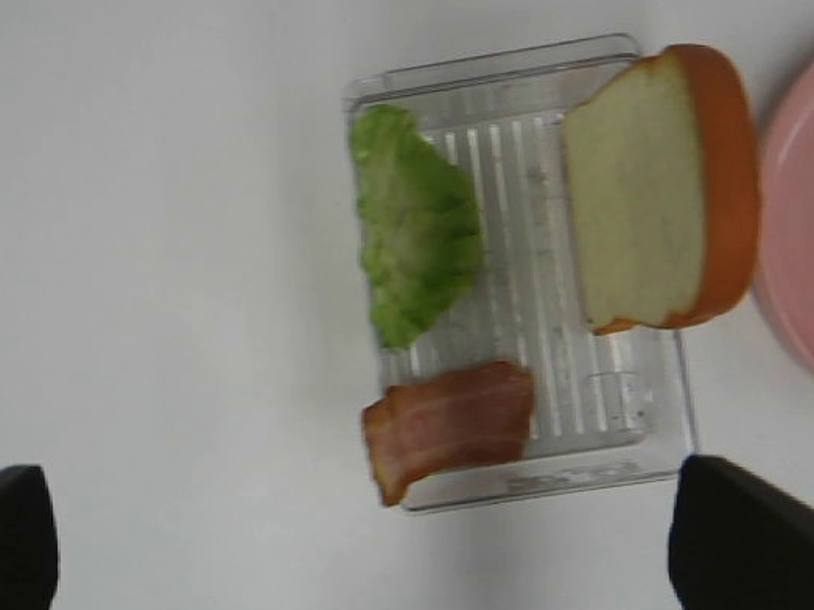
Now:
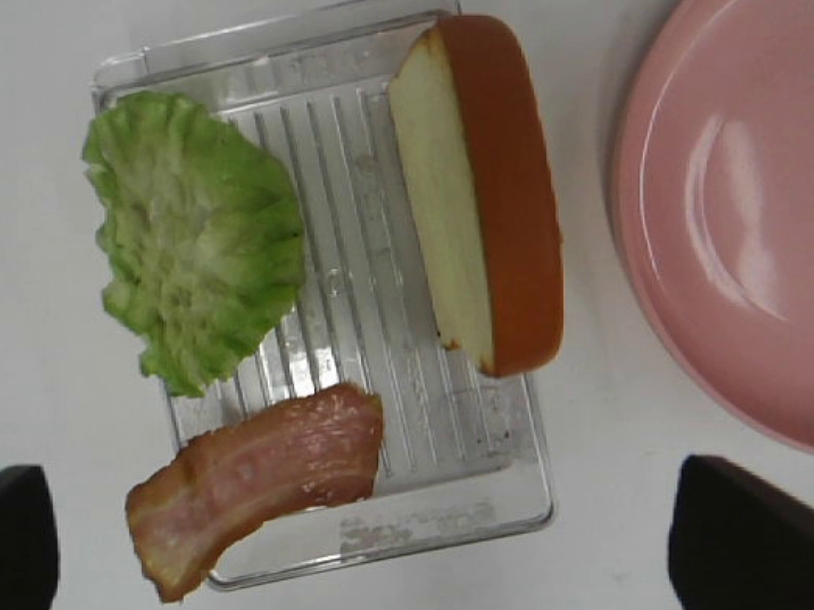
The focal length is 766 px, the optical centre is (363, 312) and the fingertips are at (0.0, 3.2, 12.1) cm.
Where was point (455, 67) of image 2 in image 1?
[690, 75]
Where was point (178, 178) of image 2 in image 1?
[391, 178]
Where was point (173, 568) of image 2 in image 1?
[389, 480]
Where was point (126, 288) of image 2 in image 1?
[372, 251]
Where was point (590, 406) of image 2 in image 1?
[714, 394]
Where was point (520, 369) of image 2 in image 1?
[707, 316]
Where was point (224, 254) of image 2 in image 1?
[415, 245]
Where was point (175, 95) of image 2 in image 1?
[403, 110]
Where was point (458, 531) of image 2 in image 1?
[610, 478]
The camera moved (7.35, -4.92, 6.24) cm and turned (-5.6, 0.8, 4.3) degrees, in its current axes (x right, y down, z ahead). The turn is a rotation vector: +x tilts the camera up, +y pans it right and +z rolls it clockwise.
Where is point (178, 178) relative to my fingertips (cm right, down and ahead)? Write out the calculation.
Match in image 1: (391, 178)
Lens distortion: small
With the camera's turn undone = (391, 178) rotated by (5.6, -0.8, -4.3) degrees = (368, 98)
Disparity in x = 368 - 178 = 190 px
Pixels from centre = 368 - 363 = 5 px
Depth = (focal length * move right - pixels from centre * move ahead) / disparity = (766 * 7.35 - 5 * 6.24) / 190 = (5630.1 - 31.2) / 190 = 5598.9 / 190 = 29.5 cm
Right of the camera = (x - centre x) * depth / focal length = (178 - 363) * 29.5 / 766 = -7.1 cm
Down from the camera = (y - centre y) * depth / focal length = (178 - 312) * 29.5 / 766 = -5.2 cm
From the fingertips = (right, down, depth) - fingertips = (-7.1, -5.2, 29.5) - (0.0, 3.2, 12.1) = (-7.1, -8.4, 17.4) cm
Between the fingers? no
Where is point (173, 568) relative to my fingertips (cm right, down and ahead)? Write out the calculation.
Match in image 1: (389, 480)
Lens distortion: small
With the camera's turn undone = (389, 480) rotated by (5.6, -0.8, -4.3) degrees = (387, 401)
Disparity in x = 387 - 173 = 214 px
Pixels from centre = 387 - 363 = 24 px
Depth = (focal length * move right - pixels from centre * move ahead) / disparity = (766 * 7.35 - 24 * 6.24) / 214 = (5630.1 - 149.76) / 214 = 5480.34 / 214 = 25.6 cm
Right of the camera = (x - centre x) * depth / focal length = (173 - 363) * 25.6 / 766 = -6.3 cm
Down from the camera = (y - centre y) * depth / focal length = (568 - 312) * 25.6 / 766 = 8.6 cm
From the fingertips = (right, down, depth) - fingertips = (-6.3, 8.6, 25.6) - (0.0, 3.2, 12.1) = (-6.3, 5.4, 13.5) cm
Between the fingers? no
